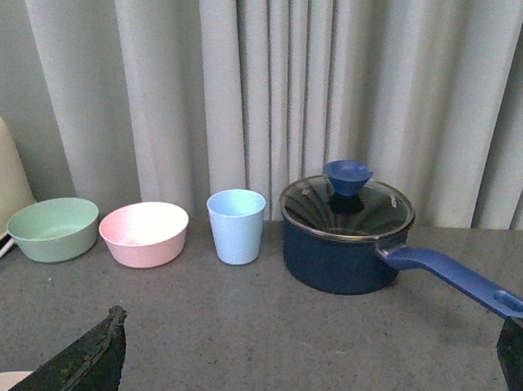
The remaining forward travel before the fingers are even with the long blue handle is 273 mm.
With respect to the fingers, the long blue handle is located on the right.
